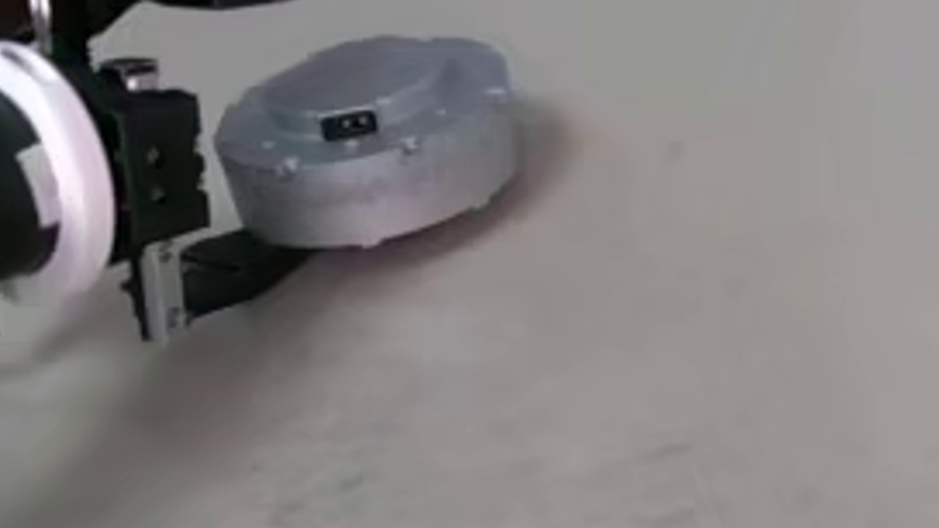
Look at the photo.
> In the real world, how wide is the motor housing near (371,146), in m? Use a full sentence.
To fit around the motor housing near (371,146), the fingers should spread 0.084m.
